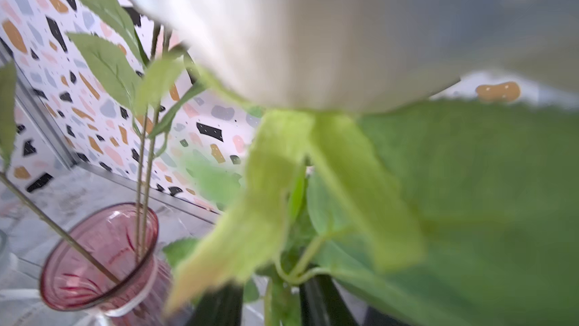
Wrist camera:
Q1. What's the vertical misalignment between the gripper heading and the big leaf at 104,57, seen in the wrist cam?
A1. 4.7 cm up

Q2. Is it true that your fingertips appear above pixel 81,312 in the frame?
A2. yes

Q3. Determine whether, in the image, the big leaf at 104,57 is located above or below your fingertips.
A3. above

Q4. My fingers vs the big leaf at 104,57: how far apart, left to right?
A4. 16.9 cm left

